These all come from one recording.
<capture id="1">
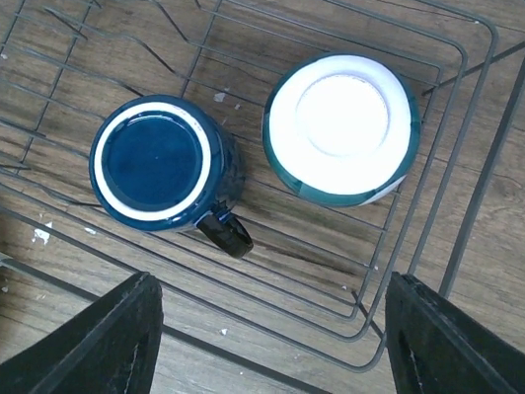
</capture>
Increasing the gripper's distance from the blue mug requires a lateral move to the right.
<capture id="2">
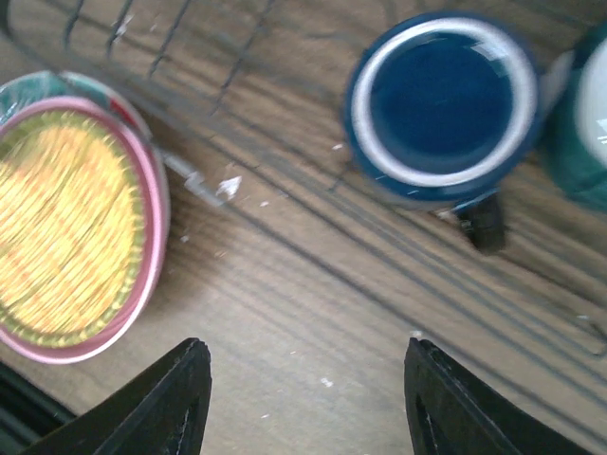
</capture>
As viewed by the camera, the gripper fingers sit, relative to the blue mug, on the left.
